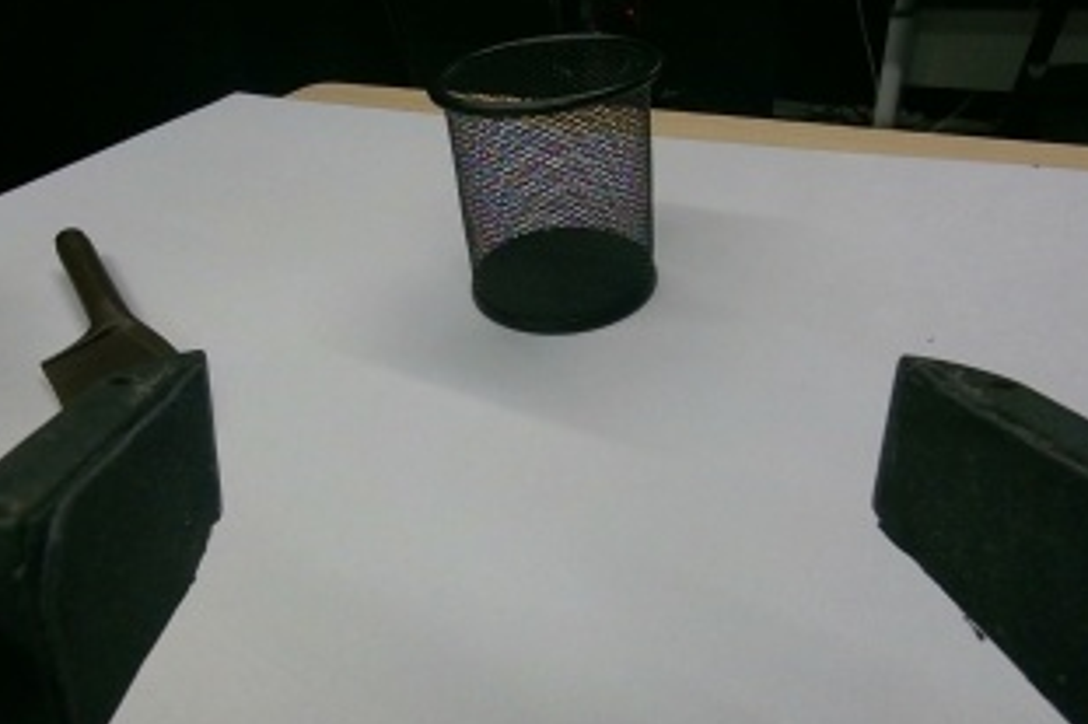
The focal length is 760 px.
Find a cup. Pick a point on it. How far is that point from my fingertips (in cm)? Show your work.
Where the fingertips would meet: at (537, 381), depth ~ 11.2 cm
Cup: at (519, 148), depth ~ 27.1 cm
Ahead = object depth - fingertip depth = 27.1 - 11.2 = 15.9 cm
Right of the fingertips ~ 0.6 cm
Down from the fingertips ~ -7.4 cm
Total distance = sqrt(ahead**2 + right**2 + down**2) = sqrt(15.9**2 + 0.6**2 + (-7.4)**2) = 17.5 cm
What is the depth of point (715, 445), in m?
0.253
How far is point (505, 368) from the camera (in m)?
0.303
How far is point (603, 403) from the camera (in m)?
0.277
